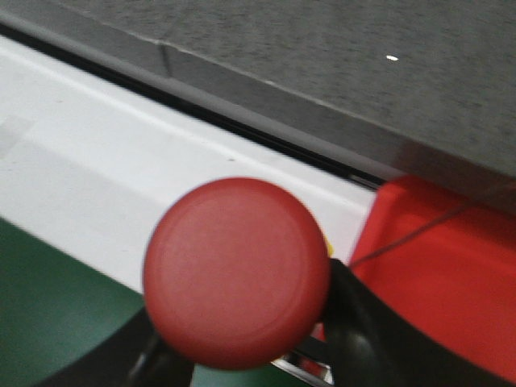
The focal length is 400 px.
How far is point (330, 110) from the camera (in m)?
0.28
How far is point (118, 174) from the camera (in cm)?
36.5
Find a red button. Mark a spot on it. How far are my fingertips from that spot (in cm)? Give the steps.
Where the fingertips would meet: at (265, 293), depth: about 11.7 cm
Red button: at (237, 268), depth: about 7.8 cm
Forward = object depth - fingertip depth = 7.8 - 11.7 = -3.9 cm
Right of the fingertips: about -0.7 cm
Down from the fingertips: about -1.5 cm
Distance = sqrt(forward^2 + right^2 + down^2) = sqrt((-3.9)^2 + (-0.7)^2 + (-1.5)^2) = 4.2 cm
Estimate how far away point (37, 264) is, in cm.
25.5
